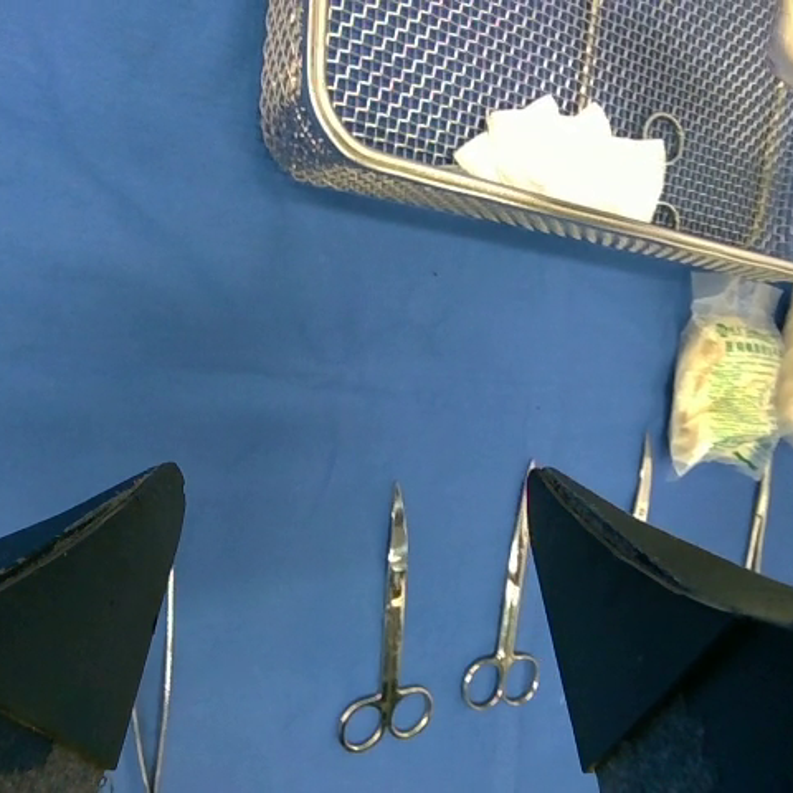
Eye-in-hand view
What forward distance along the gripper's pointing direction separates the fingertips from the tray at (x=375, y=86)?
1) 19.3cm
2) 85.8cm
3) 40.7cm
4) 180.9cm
1) 19.3cm
